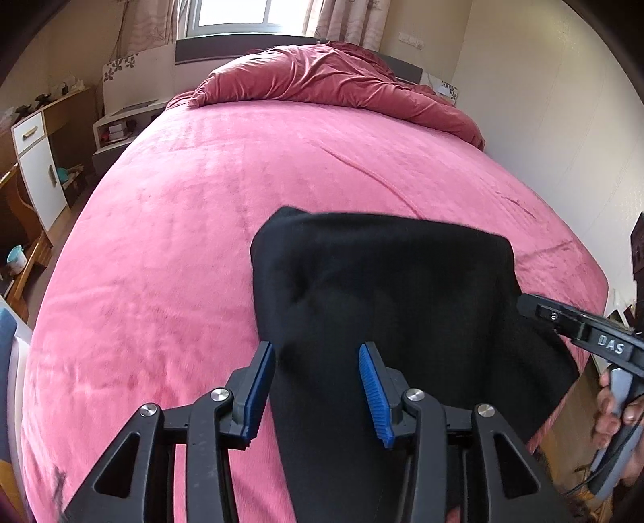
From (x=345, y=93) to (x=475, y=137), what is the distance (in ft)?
3.000

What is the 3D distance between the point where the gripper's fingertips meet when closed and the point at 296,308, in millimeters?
23

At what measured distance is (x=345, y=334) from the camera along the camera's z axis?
130 millimetres

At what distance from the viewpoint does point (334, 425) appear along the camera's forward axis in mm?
105

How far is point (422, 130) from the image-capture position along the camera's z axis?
0.903m

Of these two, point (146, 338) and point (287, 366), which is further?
point (146, 338)

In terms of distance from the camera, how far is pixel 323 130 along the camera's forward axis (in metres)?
0.556

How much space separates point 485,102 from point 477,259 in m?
2.313

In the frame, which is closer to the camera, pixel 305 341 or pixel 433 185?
pixel 305 341

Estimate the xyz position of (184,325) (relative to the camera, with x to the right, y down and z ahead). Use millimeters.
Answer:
(-110, 37, 183)

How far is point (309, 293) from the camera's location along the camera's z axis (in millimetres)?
146

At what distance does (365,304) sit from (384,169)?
38.6 cm

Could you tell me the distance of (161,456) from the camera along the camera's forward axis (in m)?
0.048

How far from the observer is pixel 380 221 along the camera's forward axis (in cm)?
18.5

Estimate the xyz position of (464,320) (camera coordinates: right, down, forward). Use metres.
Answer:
(0.103, 0.028, 0.150)

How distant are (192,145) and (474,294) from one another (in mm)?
536

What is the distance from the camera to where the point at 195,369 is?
0.164 meters

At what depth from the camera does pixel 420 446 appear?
1.98 inches

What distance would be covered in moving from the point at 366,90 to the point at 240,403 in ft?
3.940

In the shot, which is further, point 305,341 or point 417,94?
point 417,94

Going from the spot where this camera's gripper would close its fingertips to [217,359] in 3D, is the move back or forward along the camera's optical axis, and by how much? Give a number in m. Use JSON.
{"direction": "forward", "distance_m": 0.041}

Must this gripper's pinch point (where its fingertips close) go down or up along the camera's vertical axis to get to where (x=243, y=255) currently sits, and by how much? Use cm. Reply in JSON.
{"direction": "up", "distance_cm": 5.9}

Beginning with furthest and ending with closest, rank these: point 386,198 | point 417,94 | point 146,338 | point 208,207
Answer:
point 417,94
point 386,198
point 208,207
point 146,338

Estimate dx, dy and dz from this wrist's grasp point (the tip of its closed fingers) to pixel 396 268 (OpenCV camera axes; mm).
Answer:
(53, -43, 30)

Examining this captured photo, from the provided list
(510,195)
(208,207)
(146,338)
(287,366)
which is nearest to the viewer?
(287,366)

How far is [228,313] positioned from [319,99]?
100.6 cm

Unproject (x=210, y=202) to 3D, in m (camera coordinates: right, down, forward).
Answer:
(-0.134, -0.099, 0.284)
